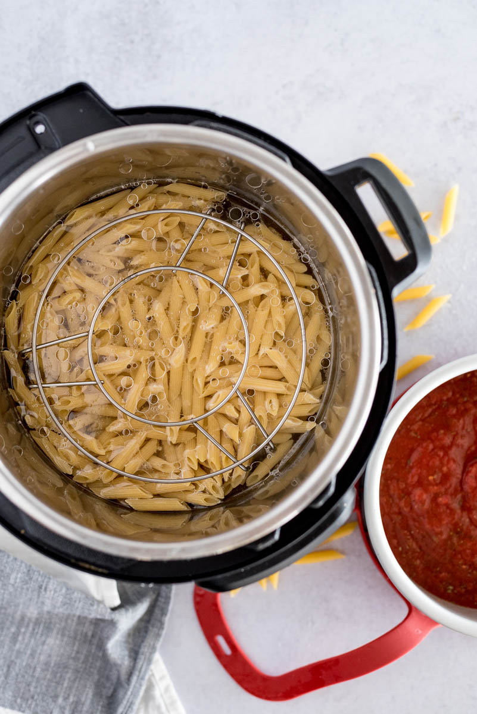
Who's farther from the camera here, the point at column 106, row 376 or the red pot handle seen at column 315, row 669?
The red pot handle seen at column 315, row 669.
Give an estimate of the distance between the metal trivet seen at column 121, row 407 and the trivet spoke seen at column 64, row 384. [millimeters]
40 millimetres.
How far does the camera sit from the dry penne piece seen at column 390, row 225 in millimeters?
598 millimetres.
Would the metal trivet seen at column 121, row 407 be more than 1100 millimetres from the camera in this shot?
Nope.
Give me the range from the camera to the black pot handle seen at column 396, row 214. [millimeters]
488 millimetres.
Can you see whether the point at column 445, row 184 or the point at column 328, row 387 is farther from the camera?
The point at column 445, row 184.
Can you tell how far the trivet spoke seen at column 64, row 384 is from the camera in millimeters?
493 millimetres.
